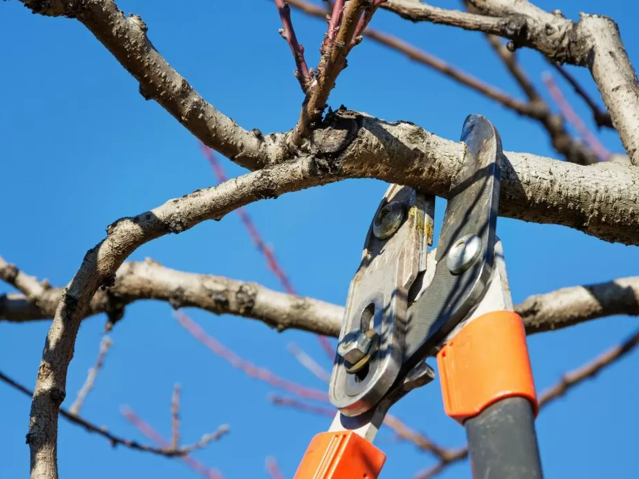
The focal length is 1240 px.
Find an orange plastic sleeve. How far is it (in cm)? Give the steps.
Pixel: (485, 365)
Edge pixels: (448, 416), (519, 316)
Size in the image = √((519 - 448)² + (416 - 316)²) = 123 px
True size ≈ 4.6 cm
Distance from the camera = focal length · true size / size in the image = 1240 · 4.6 / 123 = 46.4 cm
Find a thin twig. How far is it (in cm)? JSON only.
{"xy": [570, 380], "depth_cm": 84.5}
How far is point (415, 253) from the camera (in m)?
0.51
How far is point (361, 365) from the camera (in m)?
0.50
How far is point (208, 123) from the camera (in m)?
0.50
